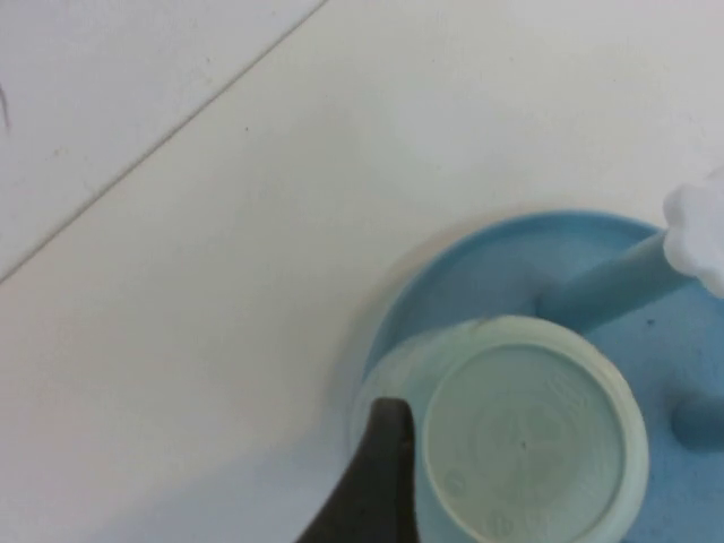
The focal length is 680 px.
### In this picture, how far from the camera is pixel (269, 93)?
Roughly 36.9 centimeters.

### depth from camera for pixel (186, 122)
Roughly 36.6 centimeters from the viewpoint.

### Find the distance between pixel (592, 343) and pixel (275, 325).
roughly 15.5 centimeters

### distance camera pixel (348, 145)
Estimated at 36.2 centimeters.

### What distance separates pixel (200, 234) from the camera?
About 35.4 centimeters.

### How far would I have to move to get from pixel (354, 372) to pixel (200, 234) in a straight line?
roughly 10.7 centimeters

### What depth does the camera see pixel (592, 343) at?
33.0 centimeters or so.

